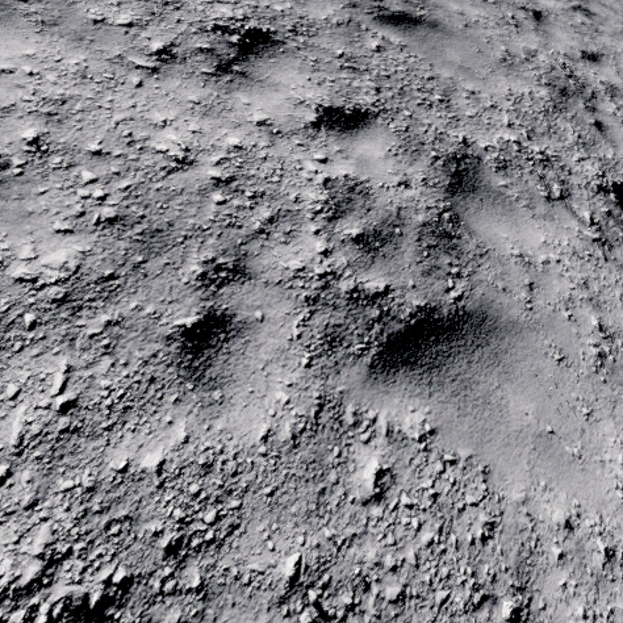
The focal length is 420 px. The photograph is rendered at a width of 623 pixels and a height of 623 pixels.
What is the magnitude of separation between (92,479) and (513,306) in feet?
9.33

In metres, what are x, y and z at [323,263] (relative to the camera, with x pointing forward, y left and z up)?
(2.64, -0.07, 0.31)

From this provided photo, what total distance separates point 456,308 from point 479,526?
129cm

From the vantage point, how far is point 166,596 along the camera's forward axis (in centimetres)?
162

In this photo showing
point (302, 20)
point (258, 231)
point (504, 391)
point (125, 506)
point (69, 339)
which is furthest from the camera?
point (302, 20)

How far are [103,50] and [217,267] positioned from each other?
75.1 inches

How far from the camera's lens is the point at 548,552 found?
2380 mm

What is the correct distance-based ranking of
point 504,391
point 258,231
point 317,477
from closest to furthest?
point 317,477 → point 258,231 → point 504,391

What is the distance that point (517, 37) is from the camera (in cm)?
594

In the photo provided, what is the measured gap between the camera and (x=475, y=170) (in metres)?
3.83

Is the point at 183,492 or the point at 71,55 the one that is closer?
the point at 183,492

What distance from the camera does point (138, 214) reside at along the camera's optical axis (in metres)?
2.27

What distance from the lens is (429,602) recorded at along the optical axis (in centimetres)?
202

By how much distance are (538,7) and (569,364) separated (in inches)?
275

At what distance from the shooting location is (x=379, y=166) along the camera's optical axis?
130 inches

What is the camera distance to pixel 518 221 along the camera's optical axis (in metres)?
3.70

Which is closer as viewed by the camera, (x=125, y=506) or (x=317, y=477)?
(x=125, y=506)

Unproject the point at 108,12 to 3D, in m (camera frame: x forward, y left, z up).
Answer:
(2.95, 1.56, 2.30)

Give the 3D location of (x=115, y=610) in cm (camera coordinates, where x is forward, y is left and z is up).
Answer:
(154, 72, -107)

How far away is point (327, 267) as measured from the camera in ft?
8.66

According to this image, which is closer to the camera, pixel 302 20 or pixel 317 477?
pixel 317 477

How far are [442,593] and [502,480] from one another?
702mm

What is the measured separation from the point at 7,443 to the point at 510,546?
94.5 inches
